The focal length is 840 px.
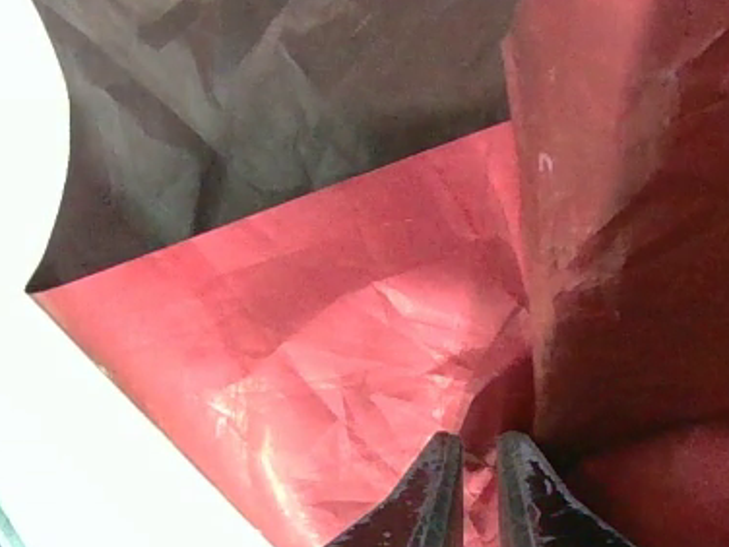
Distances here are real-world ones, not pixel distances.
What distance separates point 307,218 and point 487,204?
0.144 ft

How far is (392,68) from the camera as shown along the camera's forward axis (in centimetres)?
16.1

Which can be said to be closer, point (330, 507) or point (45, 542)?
point (330, 507)

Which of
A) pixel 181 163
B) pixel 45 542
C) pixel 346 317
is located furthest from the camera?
pixel 45 542

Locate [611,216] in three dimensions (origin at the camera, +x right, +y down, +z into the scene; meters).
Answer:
(0.039, -0.009, 0.127)

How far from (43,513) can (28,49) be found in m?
0.149

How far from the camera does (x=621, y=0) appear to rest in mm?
127

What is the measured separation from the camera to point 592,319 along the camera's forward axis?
0.132 m

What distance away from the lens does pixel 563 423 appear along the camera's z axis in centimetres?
13.9

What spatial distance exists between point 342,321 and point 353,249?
0.050 feet

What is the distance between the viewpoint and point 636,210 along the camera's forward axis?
124 millimetres

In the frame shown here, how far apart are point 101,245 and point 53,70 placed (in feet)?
0.162

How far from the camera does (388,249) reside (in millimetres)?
166

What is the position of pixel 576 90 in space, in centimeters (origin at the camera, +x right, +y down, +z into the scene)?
(3.5, -3.0, 13.5)

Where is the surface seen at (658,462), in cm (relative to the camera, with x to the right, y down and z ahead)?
(4.7, 3.0, 12.7)

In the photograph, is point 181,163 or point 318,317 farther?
point 181,163

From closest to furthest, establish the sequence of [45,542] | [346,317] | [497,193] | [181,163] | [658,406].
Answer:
1. [658,406]
2. [497,193]
3. [346,317]
4. [181,163]
5. [45,542]

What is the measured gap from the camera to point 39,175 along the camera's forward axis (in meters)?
0.260

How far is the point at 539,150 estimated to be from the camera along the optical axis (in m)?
0.141

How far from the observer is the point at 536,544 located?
0.288 feet

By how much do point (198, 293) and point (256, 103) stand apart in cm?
4.6

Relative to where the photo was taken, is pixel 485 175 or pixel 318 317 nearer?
pixel 485 175

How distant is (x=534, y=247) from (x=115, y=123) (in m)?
0.127
